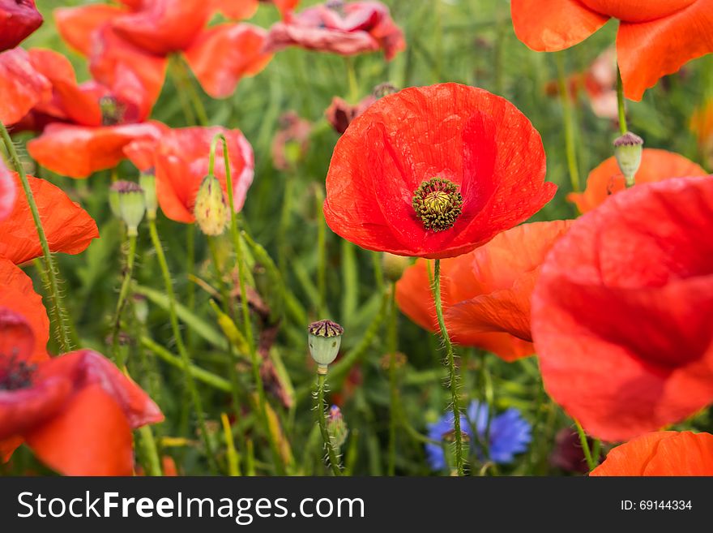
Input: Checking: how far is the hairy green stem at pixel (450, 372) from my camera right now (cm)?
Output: Maybe 38.2 cm.
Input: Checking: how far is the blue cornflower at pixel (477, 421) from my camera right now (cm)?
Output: Maybe 55.4 cm.
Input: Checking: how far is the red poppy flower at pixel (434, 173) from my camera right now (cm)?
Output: Maybe 40.4 cm.
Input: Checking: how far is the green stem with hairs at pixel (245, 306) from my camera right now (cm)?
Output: Maybe 43.9 cm.
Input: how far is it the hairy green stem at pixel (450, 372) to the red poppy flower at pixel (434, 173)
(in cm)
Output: Straight line: 6.5 cm.
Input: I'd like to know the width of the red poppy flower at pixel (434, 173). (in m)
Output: That'd be about 0.066 m.
